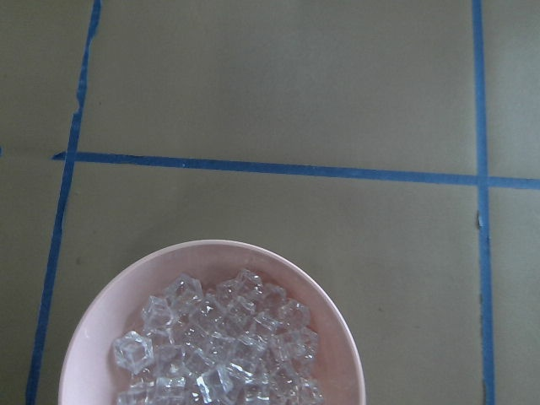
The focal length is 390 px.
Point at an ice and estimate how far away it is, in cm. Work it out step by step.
Position in the image: (133, 353)
Opposite edges: (116, 362), (151, 341)
Span in the image = √((151 − 116)² + (362 − 341)²) = 41 px
Actual span ≈ 3.1 cm
Distance from the camera = focal length × actual span ÷ span in the image = 390 × 3.1 ÷ 41 = 29.5 cm
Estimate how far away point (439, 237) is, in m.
0.368
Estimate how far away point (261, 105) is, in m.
0.395
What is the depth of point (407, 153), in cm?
38.3
